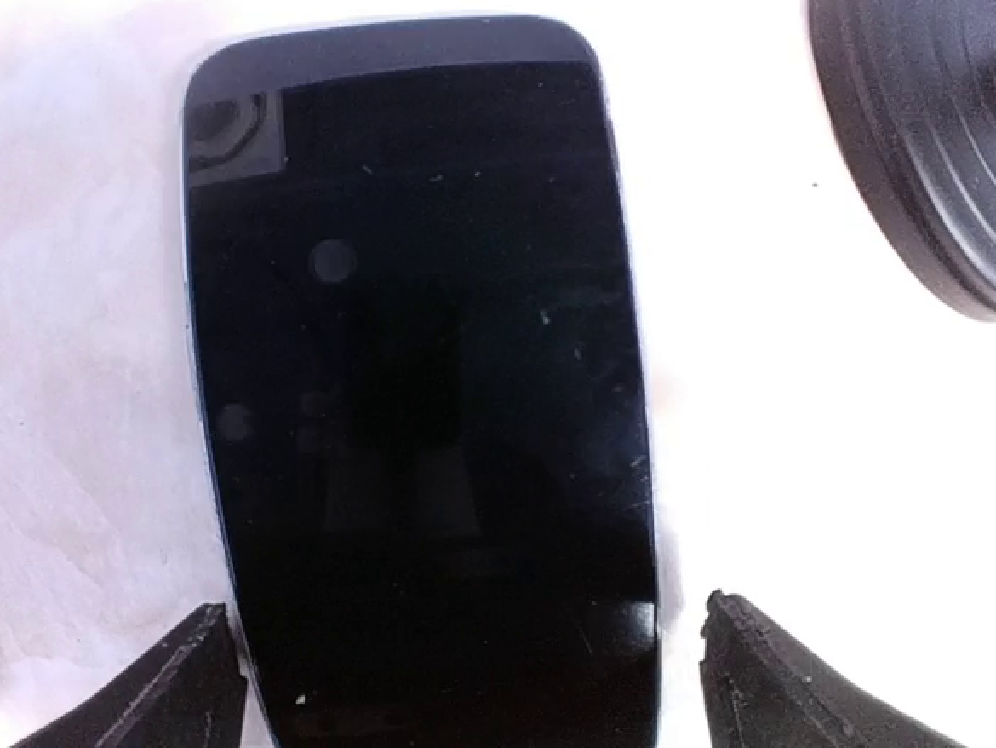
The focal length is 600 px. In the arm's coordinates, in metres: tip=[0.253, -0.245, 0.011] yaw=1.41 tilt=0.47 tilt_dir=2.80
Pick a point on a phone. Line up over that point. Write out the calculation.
Phone: pixel (411, 270)
Spot straight below the gripper: (470, 637)
Error right in the image ~ -0.009 m
Error up in the image ~ 0.061 m
Image right, in the arm's axes = (cos(yaw), sin(yaw)) = (cos(1.41), sin(1.41)) = (0.160, 0.987)
Image up, in the arm's axes = (-sin(yaw), cos(yaw)) = (-0.987, 0.160)
Move = error right * image right + error up * image up = -0.009 * (0.160, 0.987) + 0.061 * (-0.987, 0.160) = (-0.062, 0.001) m
Goal = tip + move = (0.253, -0.245) + (-0.062, 0.001) = (0.191, -0.244) m
Length of the move = sqrt((-0.062)**2 + 0.001**2) = 0.062 m
Lined up before the move (within 0.02 m)? 0.062 >= 0.02, so no
